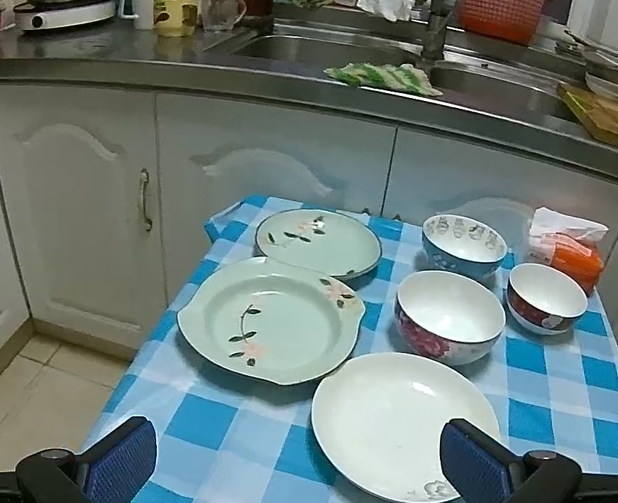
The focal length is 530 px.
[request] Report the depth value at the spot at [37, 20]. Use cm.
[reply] 85.3 cm
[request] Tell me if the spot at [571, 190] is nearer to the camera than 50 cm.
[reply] No
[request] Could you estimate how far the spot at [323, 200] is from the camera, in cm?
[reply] 84.0 cm
